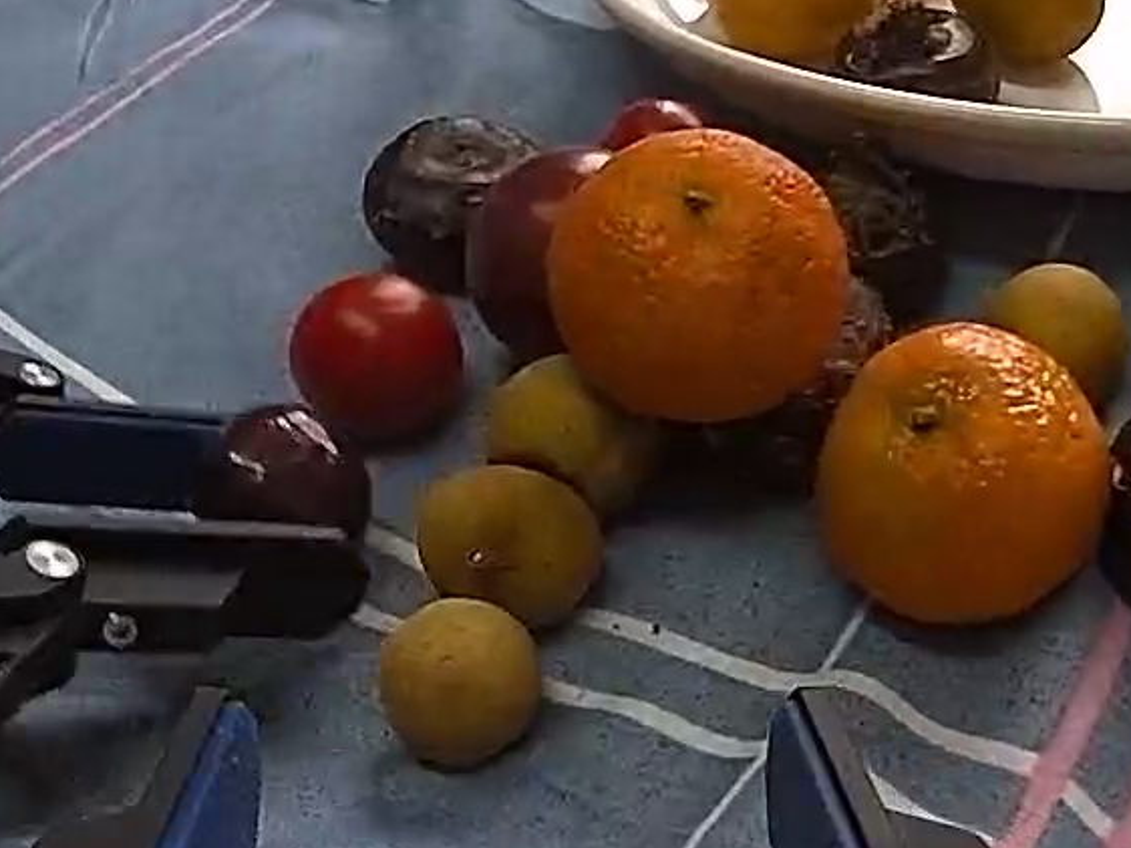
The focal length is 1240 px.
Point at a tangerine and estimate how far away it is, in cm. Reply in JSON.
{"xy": [693, 264], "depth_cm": 16.6}
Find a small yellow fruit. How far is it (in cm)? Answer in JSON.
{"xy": [459, 673], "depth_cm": 16.3}
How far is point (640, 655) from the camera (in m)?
0.178
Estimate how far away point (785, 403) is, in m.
0.185
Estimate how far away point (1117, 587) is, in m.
0.165
